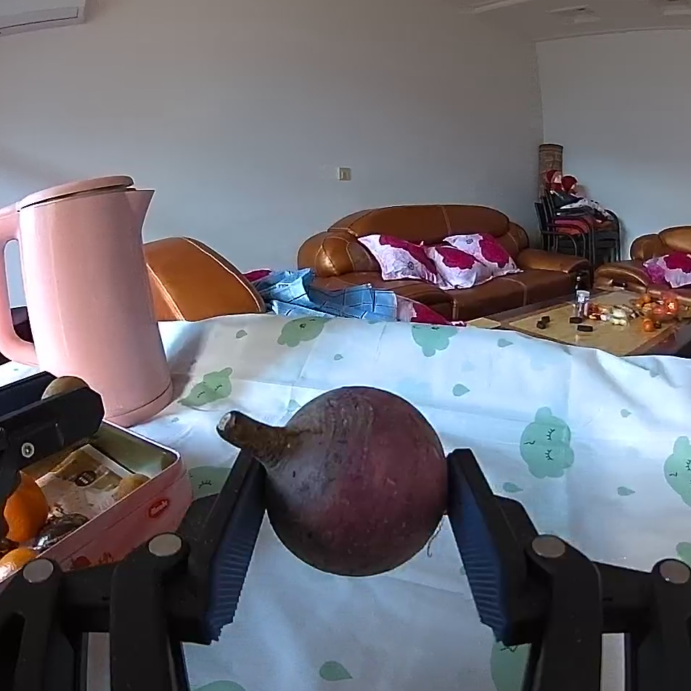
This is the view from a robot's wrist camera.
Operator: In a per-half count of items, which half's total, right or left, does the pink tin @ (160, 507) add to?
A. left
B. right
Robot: A
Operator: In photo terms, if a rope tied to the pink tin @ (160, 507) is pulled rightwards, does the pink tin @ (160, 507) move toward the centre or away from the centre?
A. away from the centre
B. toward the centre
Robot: B
